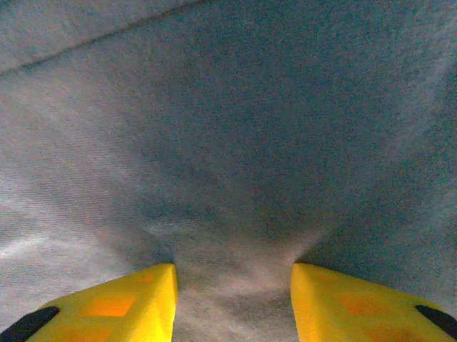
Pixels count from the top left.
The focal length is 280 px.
What move in the plane perpendicular to the gripper's axis makes the tool tip face the grey fabric at pixel (235, 140) head-on, in cm? Reply in plain English. 0.0cm to the right and 4.8cm up in the gripper's own frame.
